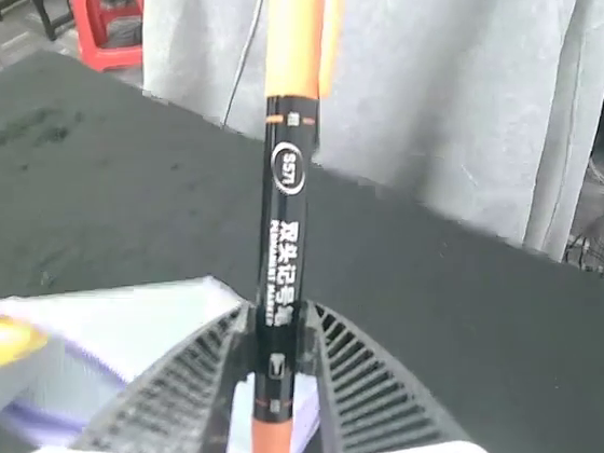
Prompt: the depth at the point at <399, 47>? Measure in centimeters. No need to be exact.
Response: The range from the camera to the point at <399, 47> is 55 cm.

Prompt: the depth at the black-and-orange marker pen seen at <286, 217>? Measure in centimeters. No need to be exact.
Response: The range from the camera to the black-and-orange marker pen seen at <286, 217> is 13 cm.

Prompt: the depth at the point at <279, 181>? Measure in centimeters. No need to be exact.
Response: The range from the camera to the point at <279, 181> is 13 cm.

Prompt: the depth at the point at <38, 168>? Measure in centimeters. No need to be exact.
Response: The range from the camera to the point at <38, 168> is 52 cm.

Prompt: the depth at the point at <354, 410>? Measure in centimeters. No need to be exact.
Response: The range from the camera to the point at <354, 410> is 9 cm.

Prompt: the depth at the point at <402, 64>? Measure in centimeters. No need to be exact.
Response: The range from the camera to the point at <402, 64> is 56 cm.

